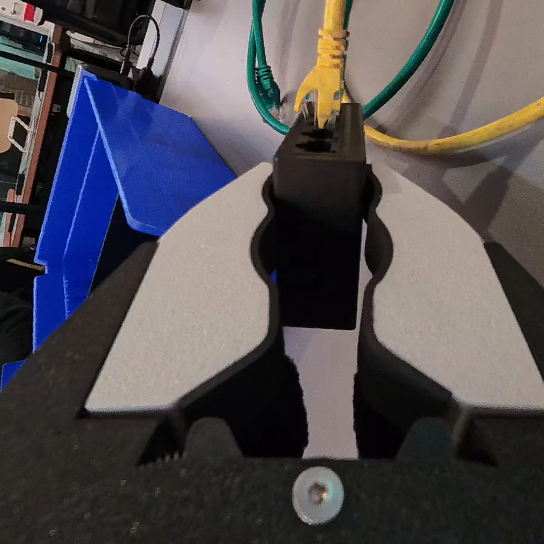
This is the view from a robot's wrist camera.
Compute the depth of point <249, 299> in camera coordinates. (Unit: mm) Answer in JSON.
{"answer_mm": 82}
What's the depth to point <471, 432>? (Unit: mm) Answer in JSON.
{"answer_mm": 64}
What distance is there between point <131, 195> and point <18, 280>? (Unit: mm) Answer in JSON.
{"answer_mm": 1301}
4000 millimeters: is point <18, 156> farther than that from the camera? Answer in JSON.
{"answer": false}
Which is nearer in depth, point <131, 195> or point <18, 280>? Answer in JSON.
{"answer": "point <131, 195>"}
